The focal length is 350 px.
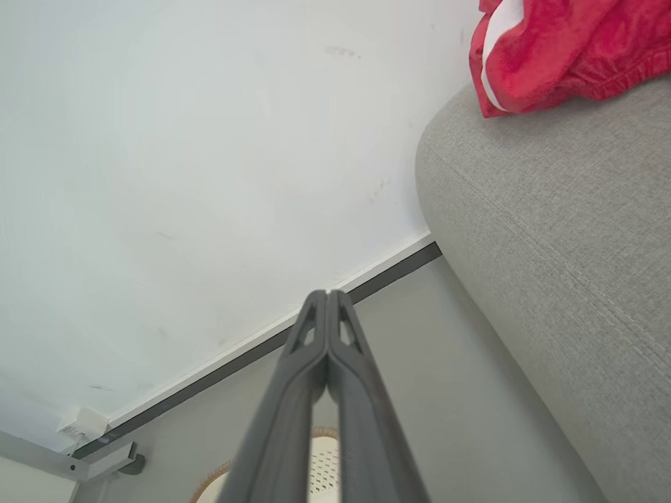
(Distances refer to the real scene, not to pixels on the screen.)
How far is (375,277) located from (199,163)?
0.415m

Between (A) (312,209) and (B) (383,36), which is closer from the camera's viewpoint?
(B) (383,36)

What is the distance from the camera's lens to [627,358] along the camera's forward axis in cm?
16.9

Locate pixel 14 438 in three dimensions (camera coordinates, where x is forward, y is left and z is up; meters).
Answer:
(0.686, 0.730, -0.421)

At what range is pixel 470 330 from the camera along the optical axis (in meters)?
0.582

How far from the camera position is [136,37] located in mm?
463

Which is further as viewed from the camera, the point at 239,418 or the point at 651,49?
the point at 239,418

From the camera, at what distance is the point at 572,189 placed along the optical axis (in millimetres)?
225

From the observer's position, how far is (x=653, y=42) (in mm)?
206

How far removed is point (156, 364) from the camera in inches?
31.71

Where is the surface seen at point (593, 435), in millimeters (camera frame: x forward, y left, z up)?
(198, -162, -115)

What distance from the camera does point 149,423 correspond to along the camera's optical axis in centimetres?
91.0

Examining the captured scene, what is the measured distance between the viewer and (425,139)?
43.2 centimetres

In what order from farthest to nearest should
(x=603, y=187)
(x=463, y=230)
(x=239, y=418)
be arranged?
(x=239, y=418) → (x=463, y=230) → (x=603, y=187)

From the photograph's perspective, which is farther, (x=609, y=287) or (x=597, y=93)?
(x=597, y=93)

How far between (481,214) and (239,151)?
41.4 centimetres

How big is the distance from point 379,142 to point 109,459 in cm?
95.7

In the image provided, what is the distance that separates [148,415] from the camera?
0.900 meters

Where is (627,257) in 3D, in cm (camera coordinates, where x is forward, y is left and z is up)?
(18.2, -15.9, -0.3)

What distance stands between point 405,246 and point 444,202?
351 millimetres

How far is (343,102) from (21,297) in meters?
0.736

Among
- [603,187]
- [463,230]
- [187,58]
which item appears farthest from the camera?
[187,58]

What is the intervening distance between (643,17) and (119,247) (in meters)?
0.741
